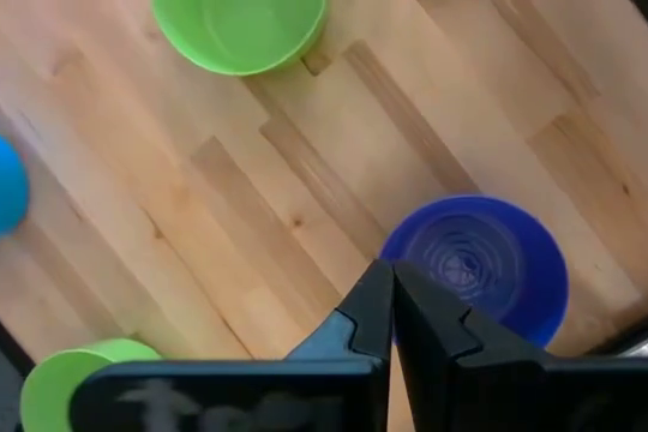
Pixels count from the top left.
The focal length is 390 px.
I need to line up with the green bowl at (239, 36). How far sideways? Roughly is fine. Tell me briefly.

4 in left.

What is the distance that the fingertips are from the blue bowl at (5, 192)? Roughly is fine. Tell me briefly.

The fingertips are 14 in from the blue bowl at (5, 192).

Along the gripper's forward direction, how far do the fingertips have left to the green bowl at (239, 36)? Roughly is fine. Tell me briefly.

That'd be 9 in.

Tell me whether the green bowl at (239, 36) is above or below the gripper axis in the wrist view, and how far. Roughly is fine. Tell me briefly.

About 3 in up.

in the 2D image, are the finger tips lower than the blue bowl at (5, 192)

Yes.

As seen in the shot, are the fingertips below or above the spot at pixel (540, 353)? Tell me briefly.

The fingertips appear above the spot at pixel (540, 353) in the shot.

